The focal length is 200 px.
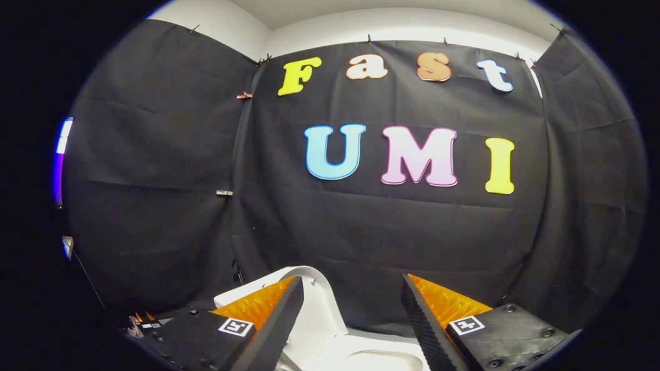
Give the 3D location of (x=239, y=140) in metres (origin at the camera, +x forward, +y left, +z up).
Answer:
(1.254, 0.614, 0.348)

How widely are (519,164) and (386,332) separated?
1156 mm

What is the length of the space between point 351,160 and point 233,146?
0.822 m

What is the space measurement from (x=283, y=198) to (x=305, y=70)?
3.332 ft

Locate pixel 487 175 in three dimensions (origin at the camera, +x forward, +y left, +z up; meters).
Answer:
(0.677, -0.660, 0.055)

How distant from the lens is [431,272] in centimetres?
72.7

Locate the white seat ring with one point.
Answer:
(364, 369)

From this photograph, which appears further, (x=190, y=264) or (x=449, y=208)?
(x=190, y=264)

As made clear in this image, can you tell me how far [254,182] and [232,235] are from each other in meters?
0.415

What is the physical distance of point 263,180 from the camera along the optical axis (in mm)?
1133

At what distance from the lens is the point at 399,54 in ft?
3.210

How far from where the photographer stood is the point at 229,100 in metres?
1.220

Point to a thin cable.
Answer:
(91,284)

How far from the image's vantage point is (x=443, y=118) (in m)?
0.803

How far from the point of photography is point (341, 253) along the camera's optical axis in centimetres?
90.1

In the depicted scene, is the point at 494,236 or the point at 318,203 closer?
the point at 494,236

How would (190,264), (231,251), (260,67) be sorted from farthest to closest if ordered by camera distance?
1. (260,67)
2. (231,251)
3. (190,264)

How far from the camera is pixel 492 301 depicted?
1.922 ft

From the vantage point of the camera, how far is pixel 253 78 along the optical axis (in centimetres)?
142.4
